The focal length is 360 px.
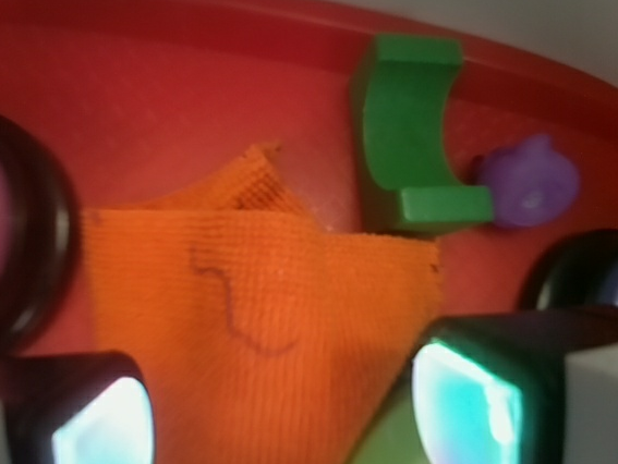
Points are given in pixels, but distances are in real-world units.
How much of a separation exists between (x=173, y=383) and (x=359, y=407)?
4.4 centimetres

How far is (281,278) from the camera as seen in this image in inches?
2.95

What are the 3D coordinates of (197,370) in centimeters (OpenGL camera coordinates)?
(-2.5, -3.1, -7.7)

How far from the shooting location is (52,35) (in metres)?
0.120

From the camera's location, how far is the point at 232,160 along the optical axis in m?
0.125

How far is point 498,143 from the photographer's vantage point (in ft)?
0.485

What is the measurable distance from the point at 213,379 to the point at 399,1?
0.136 m

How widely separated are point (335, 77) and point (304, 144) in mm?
31

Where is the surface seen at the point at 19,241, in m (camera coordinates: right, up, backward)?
(-0.076, -0.002, -0.086)

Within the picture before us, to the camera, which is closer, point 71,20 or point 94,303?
point 94,303

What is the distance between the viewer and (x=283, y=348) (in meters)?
0.073

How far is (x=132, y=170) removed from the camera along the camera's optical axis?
118mm

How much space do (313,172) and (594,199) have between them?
0.407 ft

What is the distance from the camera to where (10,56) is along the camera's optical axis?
115 mm

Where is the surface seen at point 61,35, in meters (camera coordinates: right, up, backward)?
(-0.090, 0.073, -0.121)

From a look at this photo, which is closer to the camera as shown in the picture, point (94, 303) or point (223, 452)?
point (223, 452)

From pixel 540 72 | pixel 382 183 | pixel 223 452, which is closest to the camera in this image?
pixel 223 452

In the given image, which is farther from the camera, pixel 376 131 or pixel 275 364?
pixel 376 131

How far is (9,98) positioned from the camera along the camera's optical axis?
112 millimetres

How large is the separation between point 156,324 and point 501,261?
0.123m

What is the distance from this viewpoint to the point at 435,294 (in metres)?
0.108

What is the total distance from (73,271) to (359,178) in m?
0.100

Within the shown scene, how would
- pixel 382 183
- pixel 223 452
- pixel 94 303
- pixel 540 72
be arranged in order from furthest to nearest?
1. pixel 540 72
2. pixel 382 183
3. pixel 94 303
4. pixel 223 452
